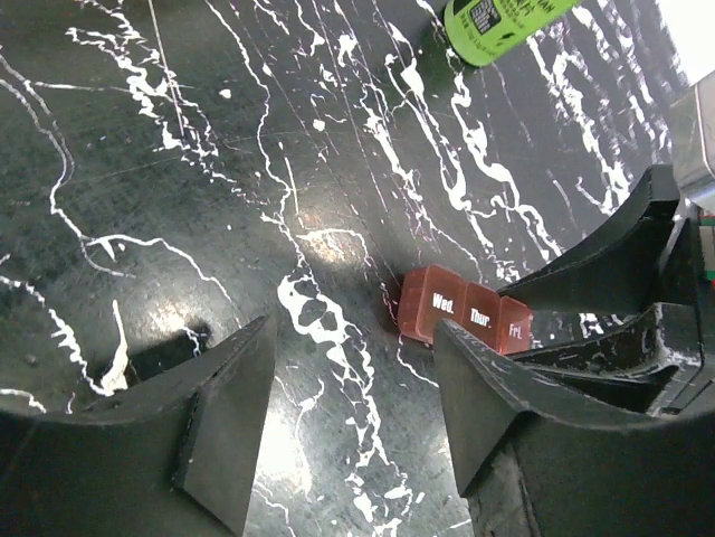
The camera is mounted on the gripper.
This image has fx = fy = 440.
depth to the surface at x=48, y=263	15.6 centimeters.
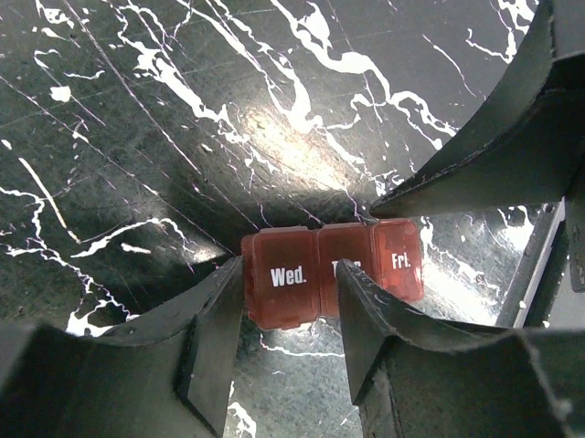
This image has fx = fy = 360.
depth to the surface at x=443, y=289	20.8 centimeters.
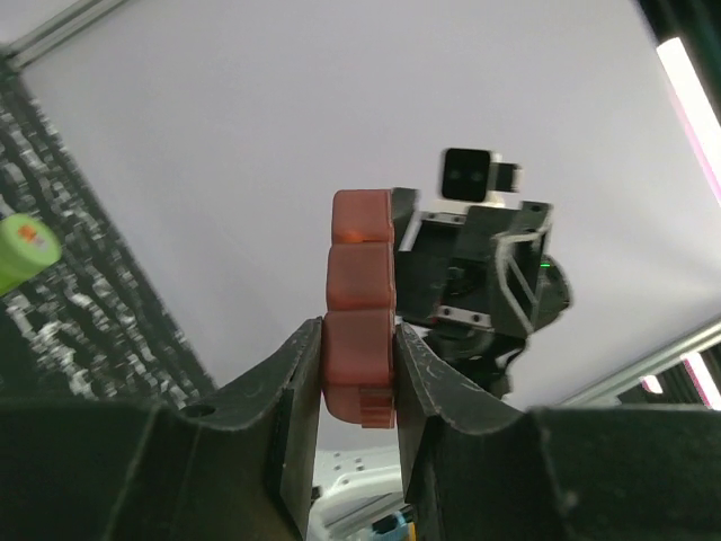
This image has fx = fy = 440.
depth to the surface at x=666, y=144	76.6 centimeters.
